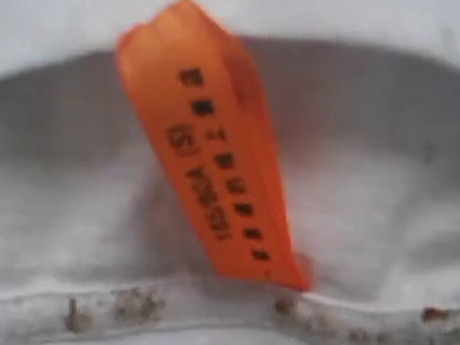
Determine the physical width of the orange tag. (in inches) 0.7 inches
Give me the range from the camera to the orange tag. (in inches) 4.0 inches
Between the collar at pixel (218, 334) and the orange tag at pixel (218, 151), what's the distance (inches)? 1.6 inches
